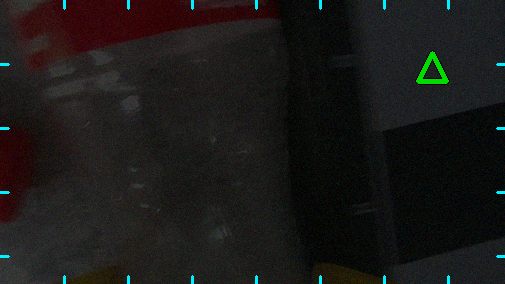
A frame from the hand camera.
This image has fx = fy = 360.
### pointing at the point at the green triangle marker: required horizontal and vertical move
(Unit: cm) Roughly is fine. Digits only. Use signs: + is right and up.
(6, 5)

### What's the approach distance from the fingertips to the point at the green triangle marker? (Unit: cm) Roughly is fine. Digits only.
2

